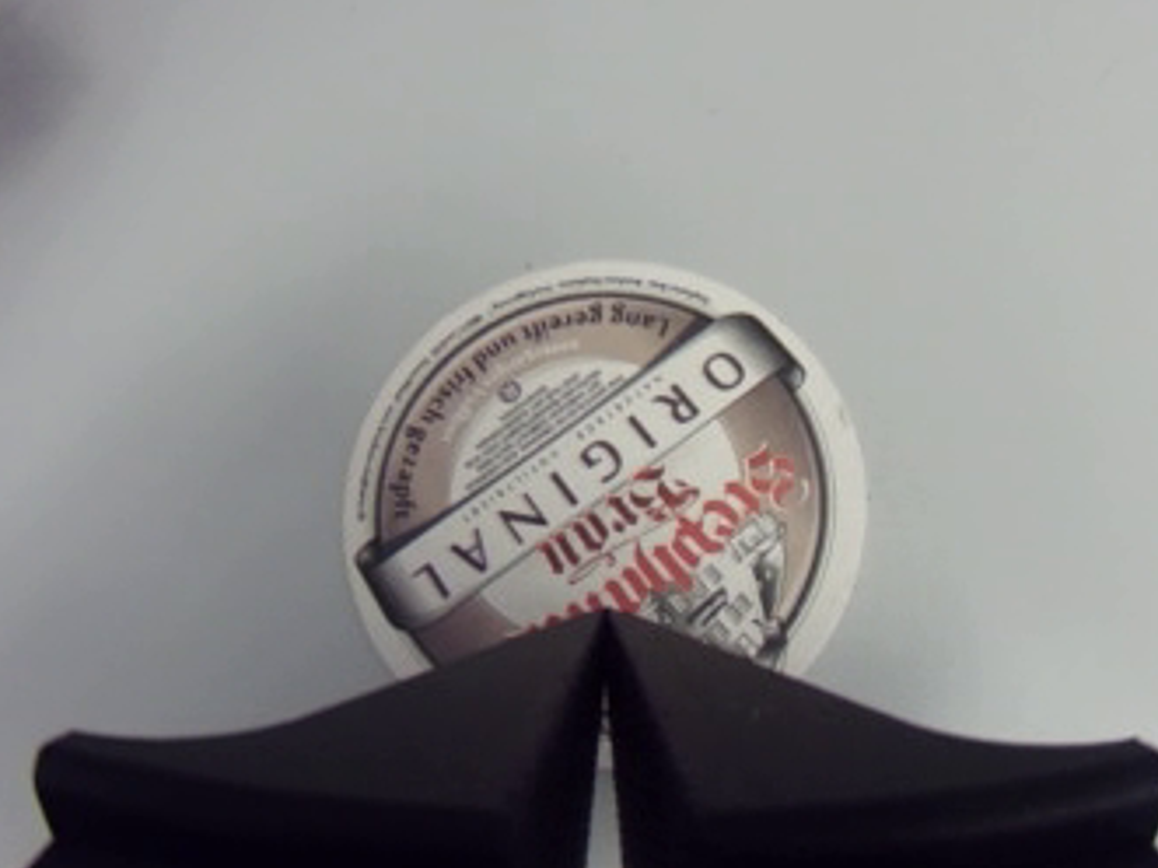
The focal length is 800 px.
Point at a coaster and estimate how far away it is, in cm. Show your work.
Pixel: (603, 477)
Opposite edges: (347, 472), (861, 467)
Size in the image = √((861 - 347)² + (472 - 467)²) = 514 px
Physical size ≈ 10.1 cm
Distance from the camera = focal length × physical size / size in the image = 800 × 10.1 / 514 = 15.7 cm
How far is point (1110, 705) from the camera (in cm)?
12.0
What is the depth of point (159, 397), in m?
0.17
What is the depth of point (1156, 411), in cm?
14.0
